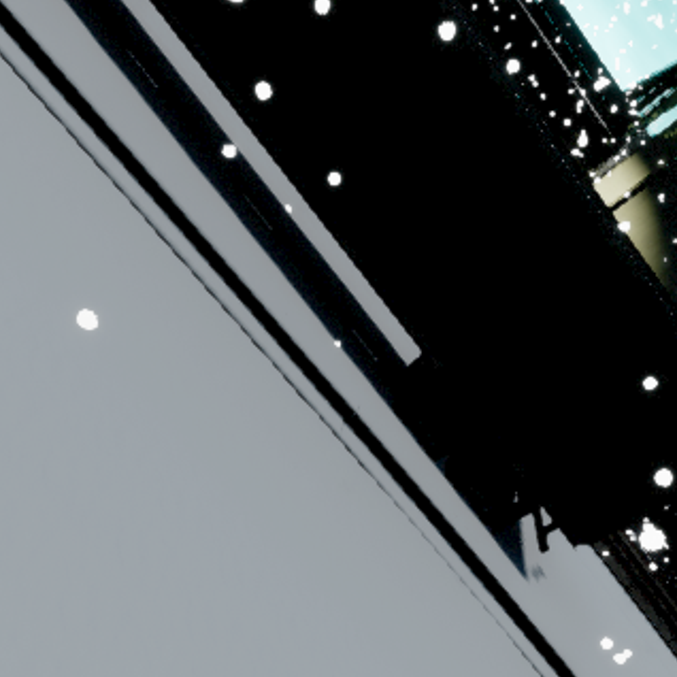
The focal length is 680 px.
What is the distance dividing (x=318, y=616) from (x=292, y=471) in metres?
1.64

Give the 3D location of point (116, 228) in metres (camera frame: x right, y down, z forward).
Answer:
(-2.21, -1.03, 6.93)

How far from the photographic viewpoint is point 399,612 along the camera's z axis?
21.0ft

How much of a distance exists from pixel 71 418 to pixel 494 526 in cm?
728

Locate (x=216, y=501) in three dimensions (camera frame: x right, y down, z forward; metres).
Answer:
(-0.96, 1.28, 5.13)

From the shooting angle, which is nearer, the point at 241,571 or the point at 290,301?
the point at 241,571

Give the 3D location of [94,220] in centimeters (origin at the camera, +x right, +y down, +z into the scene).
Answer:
(-233, -107, 668)

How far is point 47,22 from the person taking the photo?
27.6 feet

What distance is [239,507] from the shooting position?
5358mm

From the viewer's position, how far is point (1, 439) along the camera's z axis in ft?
12.5

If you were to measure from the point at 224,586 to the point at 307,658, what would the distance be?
869 millimetres

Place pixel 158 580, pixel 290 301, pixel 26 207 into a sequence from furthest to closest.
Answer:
pixel 290 301
pixel 26 207
pixel 158 580

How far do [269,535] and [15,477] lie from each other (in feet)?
7.52

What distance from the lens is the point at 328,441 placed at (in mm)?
7794

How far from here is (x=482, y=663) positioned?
720cm

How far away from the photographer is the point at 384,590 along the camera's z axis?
642 cm

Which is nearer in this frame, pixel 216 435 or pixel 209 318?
pixel 216 435

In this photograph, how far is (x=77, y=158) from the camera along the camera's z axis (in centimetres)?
729

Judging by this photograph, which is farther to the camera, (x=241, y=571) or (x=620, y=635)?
(x=620, y=635)

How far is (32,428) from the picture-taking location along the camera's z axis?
410 centimetres

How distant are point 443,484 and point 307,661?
5055 millimetres

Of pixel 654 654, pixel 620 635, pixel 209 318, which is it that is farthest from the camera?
pixel 654 654

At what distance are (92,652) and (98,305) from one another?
3.12 m
